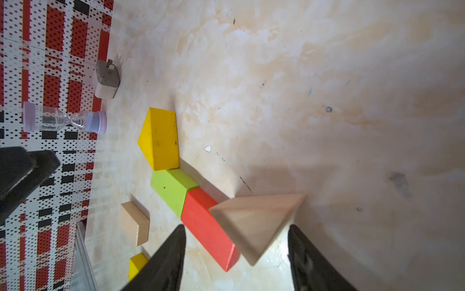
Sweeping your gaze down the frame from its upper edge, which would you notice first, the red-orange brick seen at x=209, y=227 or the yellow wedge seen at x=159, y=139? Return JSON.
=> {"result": "the yellow wedge"}
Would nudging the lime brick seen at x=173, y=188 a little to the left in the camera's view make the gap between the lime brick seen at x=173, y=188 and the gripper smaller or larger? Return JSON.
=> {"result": "larger"}
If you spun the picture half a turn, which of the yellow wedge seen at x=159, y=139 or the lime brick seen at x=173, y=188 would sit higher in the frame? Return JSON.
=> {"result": "the lime brick"}
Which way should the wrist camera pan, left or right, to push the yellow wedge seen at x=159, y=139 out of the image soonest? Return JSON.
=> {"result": "right"}
